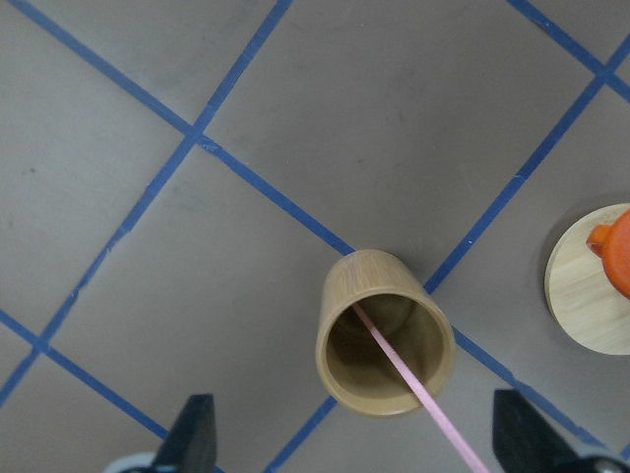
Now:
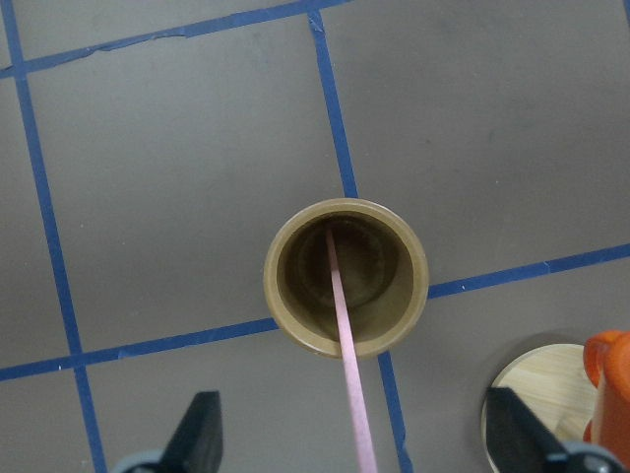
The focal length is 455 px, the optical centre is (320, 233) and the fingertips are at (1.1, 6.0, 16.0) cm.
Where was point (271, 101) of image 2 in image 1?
[226, 226]
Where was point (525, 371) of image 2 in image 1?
[561, 267]
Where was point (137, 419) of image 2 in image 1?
out of view
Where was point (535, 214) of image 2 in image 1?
[480, 147]
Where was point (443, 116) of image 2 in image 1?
[355, 133]
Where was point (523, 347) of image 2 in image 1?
[547, 247]
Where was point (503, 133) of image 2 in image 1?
[408, 108]
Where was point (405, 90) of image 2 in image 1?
[312, 137]
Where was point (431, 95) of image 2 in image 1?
[334, 125]
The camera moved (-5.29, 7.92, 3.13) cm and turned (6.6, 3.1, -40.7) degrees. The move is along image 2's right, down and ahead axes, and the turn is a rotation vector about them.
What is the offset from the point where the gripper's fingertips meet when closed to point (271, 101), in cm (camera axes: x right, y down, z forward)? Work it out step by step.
In image 1: (226, 226)
Lens distortion: small
With the camera's turn undone = (226, 226) rotated by (-6.6, -3.1, 40.7) degrees = (212, 206)
Disparity in y = 206 − 101 = 105 px
Pixels from centre = 206 − 233 = -27 px
Depth = (focal length × move down − pixels from centre × move ahead) / disparity = (455 × 7.92 − (-27) × 3.13) / 105 = (3603.6 − (-84.51)) / 105 = 3688.11 / 105 = 35.1 cm
Right of the camera = (x − centre x) × depth / focal length = (271 − 320) × 35.1 / 455 = -3.8 cm
Down from the camera = (y − centre y) × depth / focal length = (101 − 233) × 35.1 / 455 = -10.2 cm
Offset = (right, down, depth) − fingertips = (-3.8, -10.2, 35.1) − (1.1, 6.0, 16.0) = (-4.9, -16.2, 19.1) cm
Is that point where the fingertips would close? no
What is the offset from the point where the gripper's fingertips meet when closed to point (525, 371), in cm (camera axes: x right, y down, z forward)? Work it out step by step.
In image 1: (561, 267)
Lens distortion: small
With the camera's turn undone = (561, 267) rotated by (-6.6, -3.1, 40.7) degrees = (441, 458)
Disparity in y = 458 − 371 = 87 px
Pixels from centre = 458 − 233 = 225 px
Depth = (focal length × move down − pixels from centre × move ahead) / disparity = (455 × 7.92 − 225 × 3.13) / 87 = (3603.6 − 704.25) / 87 = 2899.35 / 87 = 33.3 cm
Right of the camera = (x − centre x) × depth / focal length = (525 − 320) × 33.3 / 455 = 15.0 cm
Down from the camera = (y − centre y) × depth / focal length = (371 − 233) × 33.3 / 455 = 10.1 cm
Offset = (right, down, depth) − fingertips = (15.0, 10.1, 33.3) − (1.1, 6.0, 16.0) = (13.9, 4.1, 17.3) cm
Is that point where the fingertips would close? no
